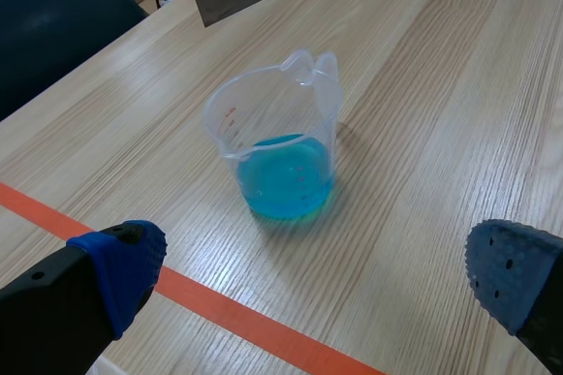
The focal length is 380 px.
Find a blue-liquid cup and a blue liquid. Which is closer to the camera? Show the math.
Blue-liquid cup: pixel (270, 118), depth ≈ 31.2 cm
Blue liquid: pixel (286, 181), depth ≈ 26.0 cm
Comparison: 26.0 < 31.2
Answer: blue liquid
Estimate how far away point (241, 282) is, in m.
0.272
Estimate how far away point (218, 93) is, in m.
0.272
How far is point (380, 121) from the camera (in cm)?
35.4
